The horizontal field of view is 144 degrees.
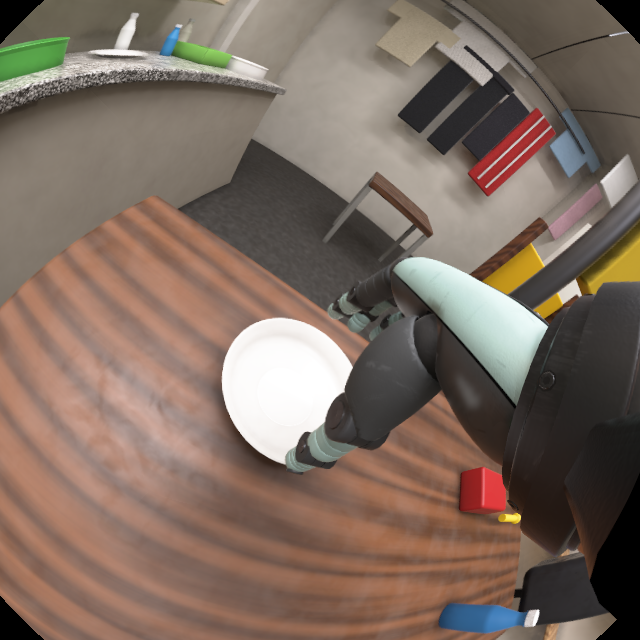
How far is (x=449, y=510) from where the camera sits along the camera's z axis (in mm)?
343

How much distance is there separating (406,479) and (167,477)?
1.122 feet

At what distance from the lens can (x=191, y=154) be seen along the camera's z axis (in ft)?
3.354

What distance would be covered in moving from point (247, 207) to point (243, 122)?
25.31 inches

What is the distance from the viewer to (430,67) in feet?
4.973

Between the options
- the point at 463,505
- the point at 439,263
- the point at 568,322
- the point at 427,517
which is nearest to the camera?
the point at 568,322

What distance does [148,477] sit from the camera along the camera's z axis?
6.77 inches

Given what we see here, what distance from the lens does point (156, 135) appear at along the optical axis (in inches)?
27.18

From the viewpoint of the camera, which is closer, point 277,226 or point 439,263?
point 439,263

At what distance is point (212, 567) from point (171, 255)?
393mm

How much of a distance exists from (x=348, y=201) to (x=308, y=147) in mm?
834

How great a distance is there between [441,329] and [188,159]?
1480 mm

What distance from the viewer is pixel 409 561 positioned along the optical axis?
24.8cm

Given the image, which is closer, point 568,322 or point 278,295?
point 568,322

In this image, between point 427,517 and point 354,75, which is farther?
point 354,75

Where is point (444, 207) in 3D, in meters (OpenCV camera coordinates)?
(1.481, -1.338, 2.576)

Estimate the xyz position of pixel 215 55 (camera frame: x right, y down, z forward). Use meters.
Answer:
(-0.503, -1.274, 0.668)

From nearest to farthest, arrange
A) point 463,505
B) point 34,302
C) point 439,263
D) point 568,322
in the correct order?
point 568,322 → point 439,263 → point 34,302 → point 463,505

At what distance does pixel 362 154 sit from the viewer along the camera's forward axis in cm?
243.8

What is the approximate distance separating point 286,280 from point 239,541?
1.421m

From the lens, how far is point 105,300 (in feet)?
0.754

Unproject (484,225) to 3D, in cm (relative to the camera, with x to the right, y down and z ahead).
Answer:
(203.0, -116.6, 253.7)

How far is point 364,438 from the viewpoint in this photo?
0.088m
